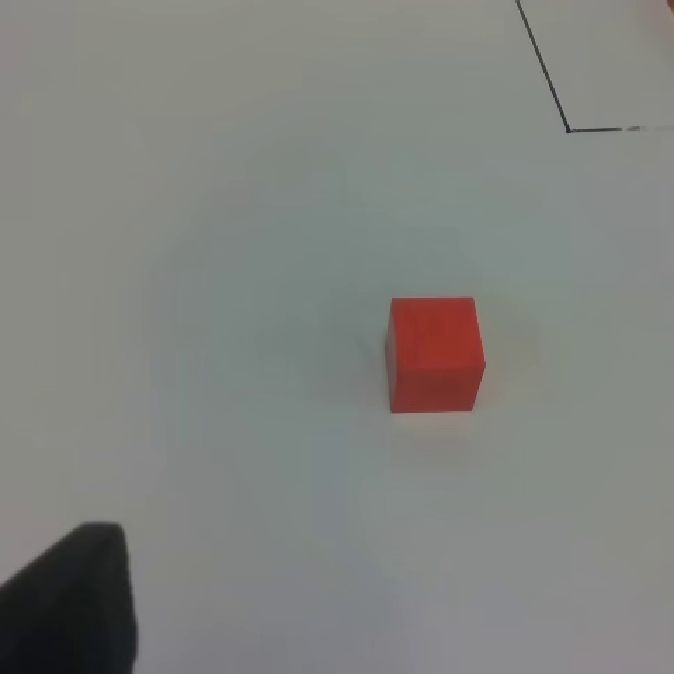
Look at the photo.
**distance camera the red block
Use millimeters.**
Approx. 375 mm.

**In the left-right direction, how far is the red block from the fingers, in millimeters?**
14 mm to the right.

